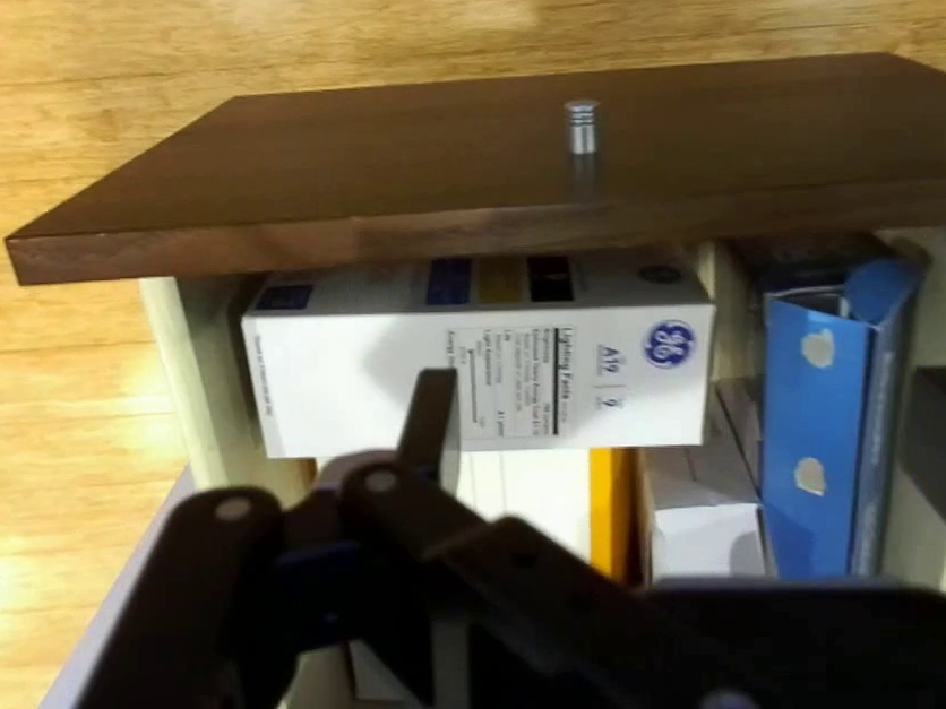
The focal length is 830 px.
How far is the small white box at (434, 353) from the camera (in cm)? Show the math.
Actual size ≈ 17.2 cm
Opposite edges: (248, 360), (709, 345)
Size in the image = √((709 - 248)² + (360 - 345)²) = 461 px
Depth = focal length · actual size / size in the image = 830 · 17.2 / 461 = 31.0 cm
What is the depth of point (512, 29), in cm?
113.2
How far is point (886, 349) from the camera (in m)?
0.316
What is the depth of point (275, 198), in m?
0.262
